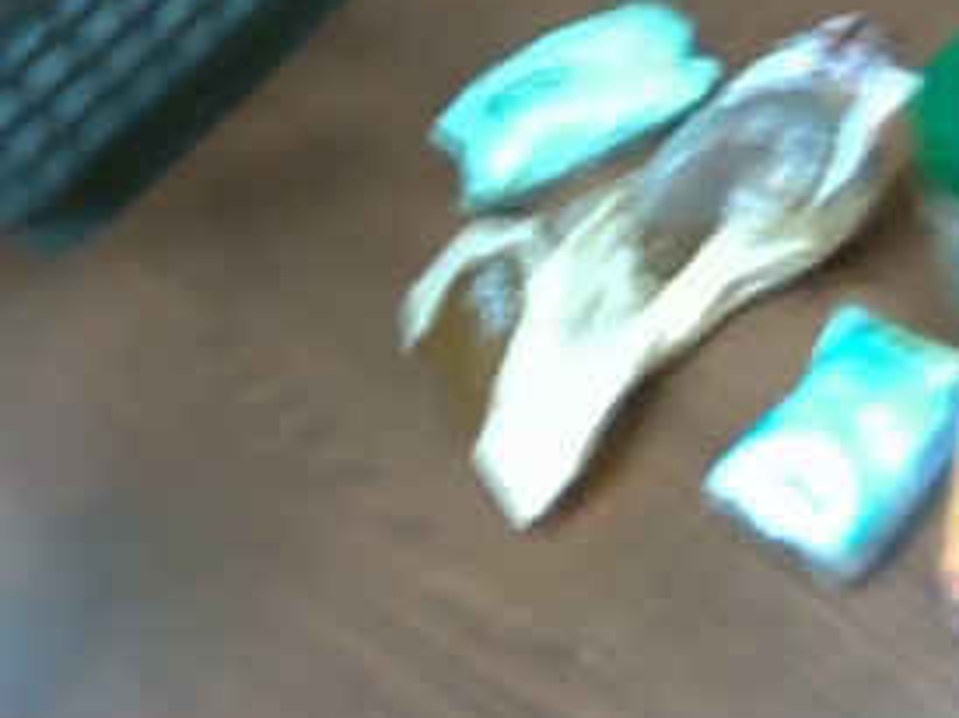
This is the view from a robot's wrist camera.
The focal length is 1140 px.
(1) Quick one: depth of the teal packet at x=824, y=481 (cm)? Reply in plain English.
Solution: Its depth is about 33.4 centimetres.
(2) Measure the width of the teal packet at x=824, y=481 from the image. Measure in cm. Reply in plain English.
Solution: Around 4.9 centimetres, I'd say.
(3) How long is the teal packet at x=824, y=481 physically (cm)? Reply in plain English.
Solution: Roughly 7.5 centimetres.
